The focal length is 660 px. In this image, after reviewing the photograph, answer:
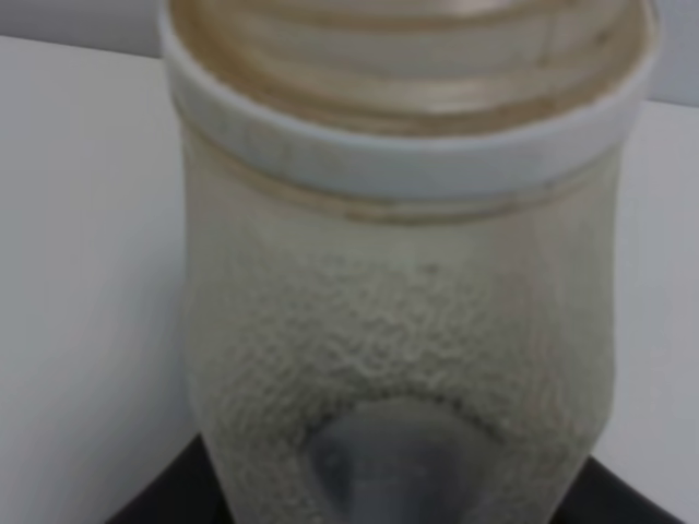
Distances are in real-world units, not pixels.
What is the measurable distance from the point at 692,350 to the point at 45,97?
26.4 cm

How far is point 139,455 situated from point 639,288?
0.503 feet

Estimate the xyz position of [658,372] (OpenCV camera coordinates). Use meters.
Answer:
(0.086, 0.029, 0.183)

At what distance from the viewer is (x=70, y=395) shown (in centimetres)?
17.9

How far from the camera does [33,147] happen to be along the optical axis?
258 millimetres

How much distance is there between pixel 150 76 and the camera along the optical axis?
29.3 cm

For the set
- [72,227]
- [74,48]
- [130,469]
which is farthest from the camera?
[74,48]

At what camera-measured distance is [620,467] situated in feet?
0.535

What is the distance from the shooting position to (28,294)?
8.05 inches

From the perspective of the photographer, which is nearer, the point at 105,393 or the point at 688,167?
the point at 105,393

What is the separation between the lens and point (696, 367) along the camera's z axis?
18.5cm

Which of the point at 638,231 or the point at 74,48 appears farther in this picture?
the point at 74,48

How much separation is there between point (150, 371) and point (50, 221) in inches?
3.09

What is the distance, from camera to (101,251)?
21.7cm

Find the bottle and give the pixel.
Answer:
(404, 316)

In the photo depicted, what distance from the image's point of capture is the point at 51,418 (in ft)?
0.572

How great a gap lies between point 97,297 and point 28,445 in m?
0.050

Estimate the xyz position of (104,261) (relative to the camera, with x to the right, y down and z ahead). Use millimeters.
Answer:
(-79, -2, 214)
